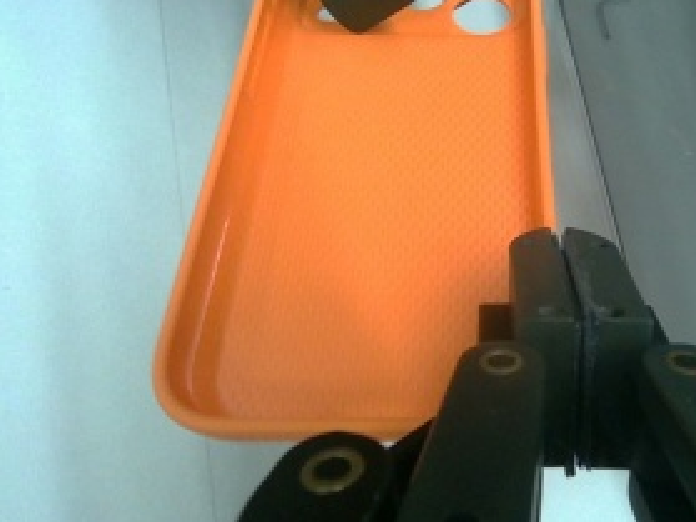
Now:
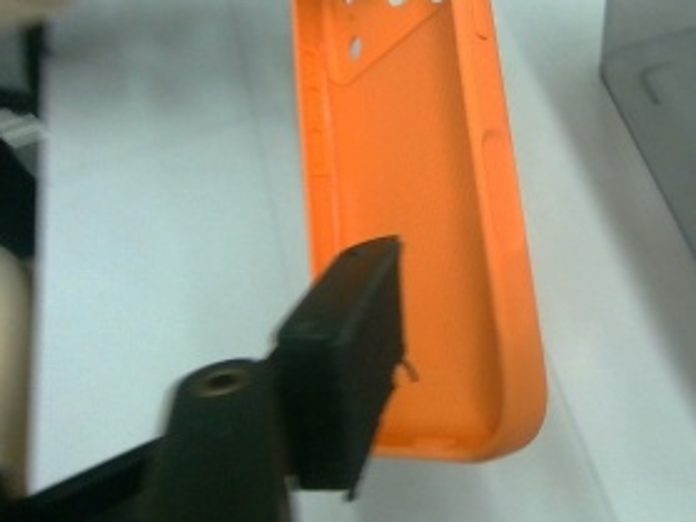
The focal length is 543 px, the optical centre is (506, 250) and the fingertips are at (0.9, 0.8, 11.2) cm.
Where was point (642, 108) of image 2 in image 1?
[591, 39]
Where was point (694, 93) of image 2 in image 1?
[650, 40]
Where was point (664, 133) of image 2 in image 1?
[608, 73]
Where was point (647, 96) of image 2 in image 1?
[599, 28]
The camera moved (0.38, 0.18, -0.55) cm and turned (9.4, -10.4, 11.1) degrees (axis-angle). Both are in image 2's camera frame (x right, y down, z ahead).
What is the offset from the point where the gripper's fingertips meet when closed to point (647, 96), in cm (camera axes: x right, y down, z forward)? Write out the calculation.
Match in image 1: (599, 28)
Lens distortion: small
Corrected for the turn = (599, 28) rotated by (-9.4, 10.4, -11.1) degrees = (660, 97)
Shift in x = 660 − 647 = 13 px
Pixels from centre = 660 − 506 = 154 px
Depth = (focal length × move right − pixels from centre × move ahead) ÷ shift = (543 × 0.38 − 154 × (-0.55)) ÷ 13 = (206.34 − (-84.7)) ÷ 13 = 291.04 ÷ 13 = 22.4 cm
Right of the camera = (x − centre x) × depth ÷ focal length = (647 − 506) × 22.4 ÷ 543 = 5.8 cm
Down from the camera = (y − centre y) × depth ÷ focal length = (96 − 250) × 22.4 ÷ 543 = -6.4 cm
Offset = (right, down, depth) − fingertips = (5.8, -6.4, 22.4) − (0.9, 0.8, 11.2) = (4.9, -7.2, 11.2) cm
Between the fingers? no
